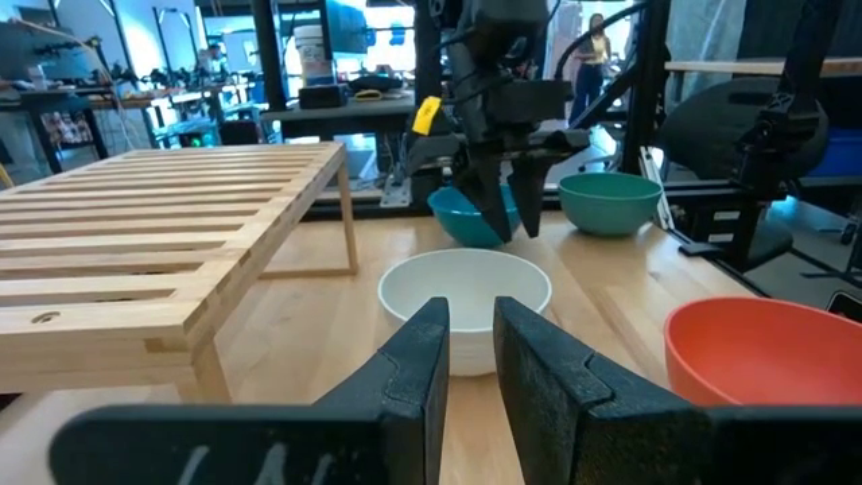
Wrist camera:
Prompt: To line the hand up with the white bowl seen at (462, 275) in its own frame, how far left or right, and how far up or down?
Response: 0.018 m to the right, then 0.126 m down

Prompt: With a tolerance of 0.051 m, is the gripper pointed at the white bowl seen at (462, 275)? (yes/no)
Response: no

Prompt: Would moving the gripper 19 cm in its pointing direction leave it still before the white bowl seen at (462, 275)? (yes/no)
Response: yes

